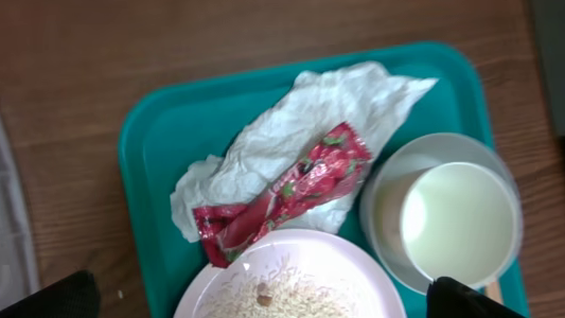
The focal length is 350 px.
**Question:** What is the distance between the camera and the spot at pixel (47, 260)?
**Answer:** 25.2 centimeters

**Question:** The spot at pixel (510, 254) and the spot at pixel (47, 260): distance?
**Answer:** 32.4 centimeters

**Question:** If I'm looking through this camera, how far away is the spot at pixel (531, 190)?
**Answer:** 33.3 centimeters

